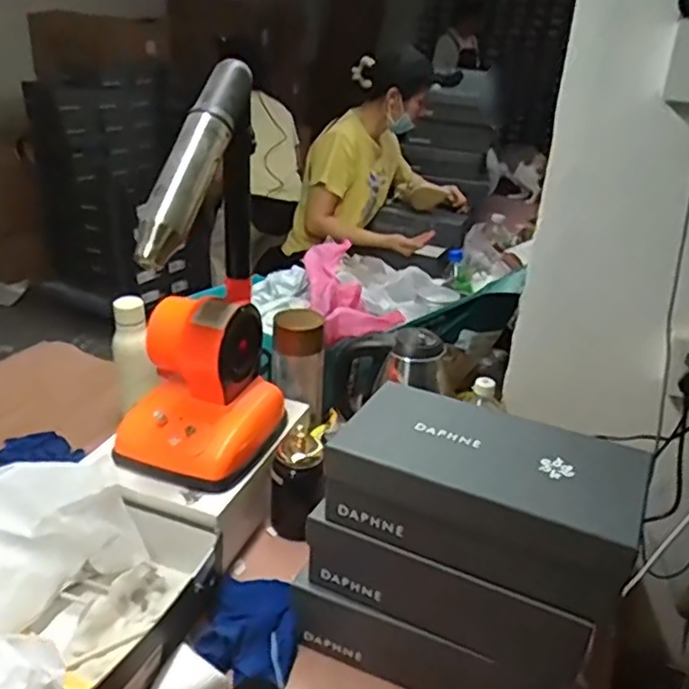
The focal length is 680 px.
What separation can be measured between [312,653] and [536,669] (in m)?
0.26

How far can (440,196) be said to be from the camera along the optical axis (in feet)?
6.63

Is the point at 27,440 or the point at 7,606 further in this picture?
the point at 27,440

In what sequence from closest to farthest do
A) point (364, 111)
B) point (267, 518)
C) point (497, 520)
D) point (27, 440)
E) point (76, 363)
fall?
point (497, 520) < point (267, 518) < point (27, 440) < point (76, 363) < point (364, 111)

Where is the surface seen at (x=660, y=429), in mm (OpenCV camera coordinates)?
(463, 124, 997)

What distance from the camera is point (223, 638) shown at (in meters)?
0.77

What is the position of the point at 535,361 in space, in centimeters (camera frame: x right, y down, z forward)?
(28.8, 2.5, 102.5)

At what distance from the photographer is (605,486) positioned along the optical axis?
0.65m

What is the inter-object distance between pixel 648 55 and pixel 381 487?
593 mm

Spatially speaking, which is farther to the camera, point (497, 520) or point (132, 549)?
point (132, 549)

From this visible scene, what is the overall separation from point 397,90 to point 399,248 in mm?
418

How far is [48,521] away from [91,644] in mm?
149

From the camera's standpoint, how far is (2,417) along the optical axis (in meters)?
1.22

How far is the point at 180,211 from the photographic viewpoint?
29.77 inches

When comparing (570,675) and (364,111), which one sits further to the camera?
(364,111)

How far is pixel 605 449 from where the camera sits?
683 millimetres

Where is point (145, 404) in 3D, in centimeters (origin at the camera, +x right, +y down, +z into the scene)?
(-27.0, 8.1, 92.0)

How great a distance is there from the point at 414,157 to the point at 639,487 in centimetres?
186.8

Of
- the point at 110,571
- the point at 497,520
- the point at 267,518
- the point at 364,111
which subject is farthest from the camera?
the point at 364,111

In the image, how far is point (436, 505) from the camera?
25.25 inches

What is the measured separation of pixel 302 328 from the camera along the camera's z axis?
1.07m

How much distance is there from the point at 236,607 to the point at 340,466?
10.92 inches

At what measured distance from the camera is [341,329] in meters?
1.19
